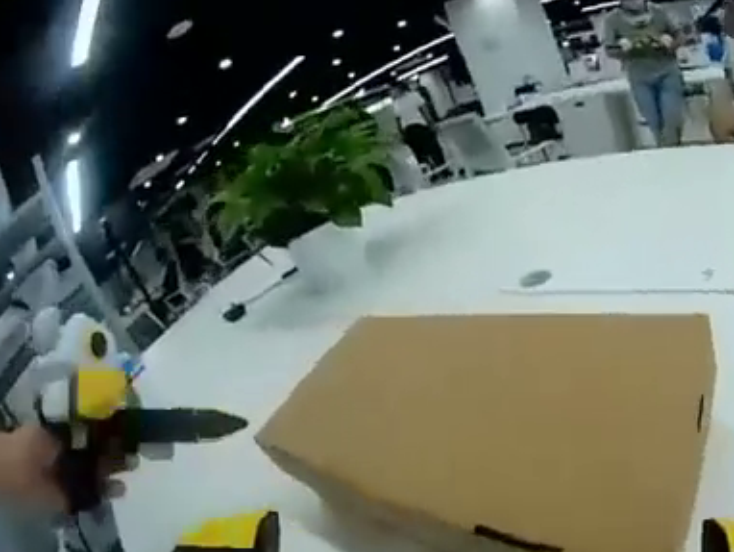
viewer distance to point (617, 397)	15.7 cm
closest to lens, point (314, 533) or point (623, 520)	point (623, 520)
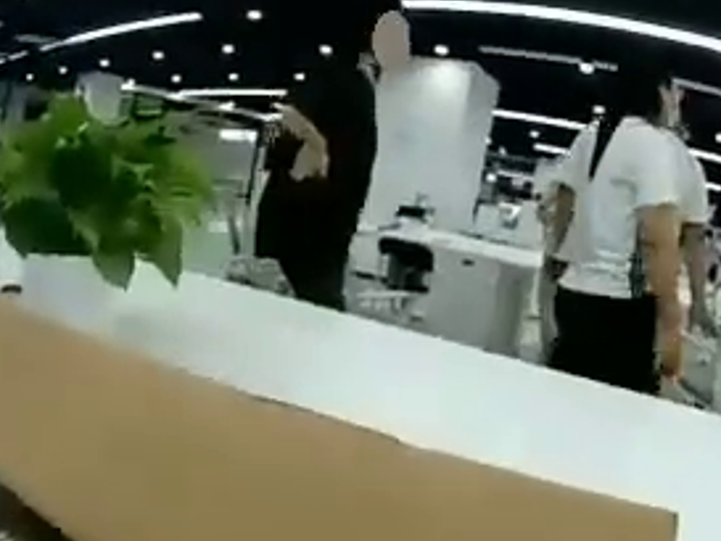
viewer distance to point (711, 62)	376.6 cm
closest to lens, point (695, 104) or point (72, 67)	point (695, 104)
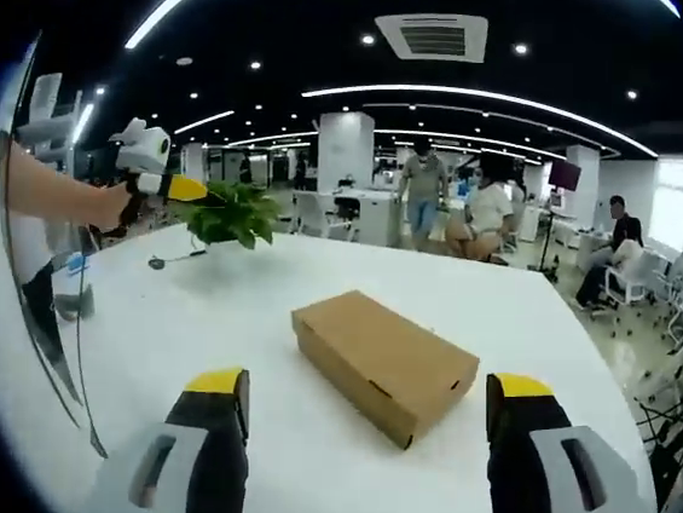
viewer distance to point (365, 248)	114.3 cm
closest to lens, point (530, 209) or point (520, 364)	point (520, 364)
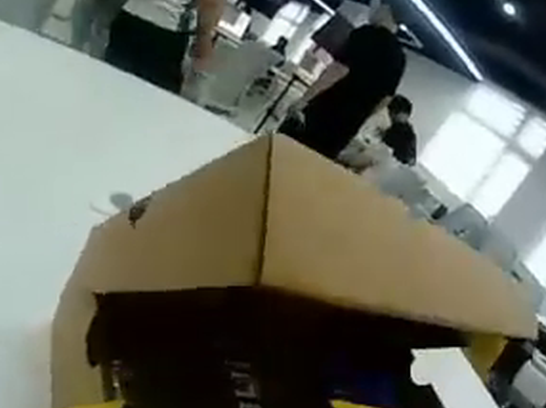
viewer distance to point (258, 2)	308.1 cm
